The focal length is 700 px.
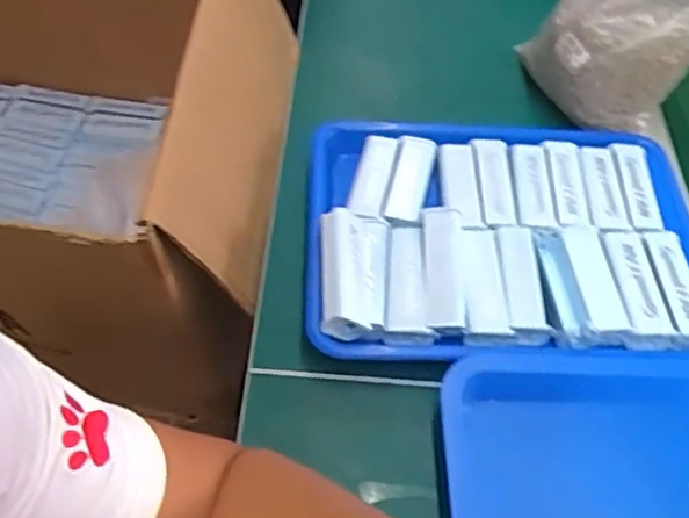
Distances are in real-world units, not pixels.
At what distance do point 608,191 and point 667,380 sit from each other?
18.6 centimetres

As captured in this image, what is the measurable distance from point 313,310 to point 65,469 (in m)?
0.253

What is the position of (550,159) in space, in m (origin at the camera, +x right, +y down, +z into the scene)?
(0.192, -0.092, 0.650)

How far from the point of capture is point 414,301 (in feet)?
1.775

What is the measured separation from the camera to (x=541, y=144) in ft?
2.161

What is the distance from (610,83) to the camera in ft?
2.148

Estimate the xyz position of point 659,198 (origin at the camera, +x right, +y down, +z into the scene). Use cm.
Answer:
(28.3, -5.5, 62.8)

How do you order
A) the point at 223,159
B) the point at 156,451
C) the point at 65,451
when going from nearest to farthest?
the point at 65,451 < the point at 156,451 < the point at 223,159

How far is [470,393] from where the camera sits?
0.507 m

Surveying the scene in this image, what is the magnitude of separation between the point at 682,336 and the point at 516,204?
0.169 m

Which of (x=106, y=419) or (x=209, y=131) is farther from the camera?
(x=209, y=131)

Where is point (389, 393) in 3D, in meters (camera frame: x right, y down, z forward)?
(0.034, 0.101, 0.526)

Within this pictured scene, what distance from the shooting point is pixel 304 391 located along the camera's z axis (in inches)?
20.69

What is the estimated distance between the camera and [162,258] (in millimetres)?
498

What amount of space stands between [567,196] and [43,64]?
2.169 ft

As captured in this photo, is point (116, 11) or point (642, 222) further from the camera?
point (116, 11)

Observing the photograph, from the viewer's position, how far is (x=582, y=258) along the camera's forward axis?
584mm

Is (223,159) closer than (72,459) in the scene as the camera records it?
No

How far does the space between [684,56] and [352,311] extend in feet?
1.301

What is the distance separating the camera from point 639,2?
25.33 inches

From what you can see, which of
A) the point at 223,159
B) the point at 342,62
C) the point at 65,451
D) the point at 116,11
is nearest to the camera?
the point at 65,451

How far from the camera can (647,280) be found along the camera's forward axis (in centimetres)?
57.3

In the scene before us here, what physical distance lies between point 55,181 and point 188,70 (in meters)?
0.416
